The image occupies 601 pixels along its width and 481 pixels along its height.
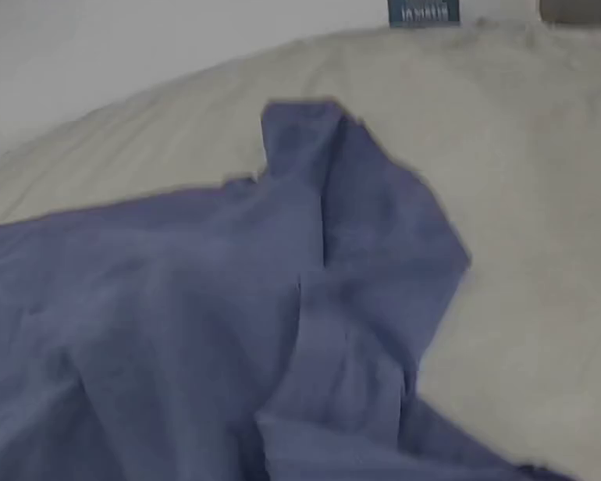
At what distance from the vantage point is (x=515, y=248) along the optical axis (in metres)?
0.257

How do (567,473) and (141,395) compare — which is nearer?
(567,473)

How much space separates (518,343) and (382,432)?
8.4 centimetres

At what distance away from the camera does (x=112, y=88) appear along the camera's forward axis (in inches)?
45.06

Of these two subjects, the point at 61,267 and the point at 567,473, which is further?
the point at 61,267

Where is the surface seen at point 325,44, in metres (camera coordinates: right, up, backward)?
(0.032, 0.433, -0.942)

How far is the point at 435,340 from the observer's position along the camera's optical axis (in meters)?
0.232

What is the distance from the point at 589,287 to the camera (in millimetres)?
219

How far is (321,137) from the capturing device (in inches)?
17.06

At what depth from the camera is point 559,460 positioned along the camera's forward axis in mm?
147

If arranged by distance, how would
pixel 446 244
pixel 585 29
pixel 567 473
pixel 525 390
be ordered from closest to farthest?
pixel 567 473, pixel 525 390, pixel 446 244, pixel 585 29

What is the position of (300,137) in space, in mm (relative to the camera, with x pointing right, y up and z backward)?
(-3, 100, -432)

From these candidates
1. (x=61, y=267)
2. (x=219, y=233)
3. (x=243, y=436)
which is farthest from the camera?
(x=61, y=267)

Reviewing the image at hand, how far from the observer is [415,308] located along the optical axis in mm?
263

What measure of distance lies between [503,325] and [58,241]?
46.1 cm

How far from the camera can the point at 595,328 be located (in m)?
0.195

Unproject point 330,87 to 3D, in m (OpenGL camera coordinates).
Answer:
(0.031, 0.208, -0.592)

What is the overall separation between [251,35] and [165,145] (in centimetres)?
67.4

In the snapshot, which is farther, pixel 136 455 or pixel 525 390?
pixel 136 455

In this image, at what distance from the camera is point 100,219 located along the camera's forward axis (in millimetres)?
476

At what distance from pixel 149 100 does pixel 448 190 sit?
0.702 m

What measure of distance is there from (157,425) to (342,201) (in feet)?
0.714

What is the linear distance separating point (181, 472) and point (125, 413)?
0.195ft
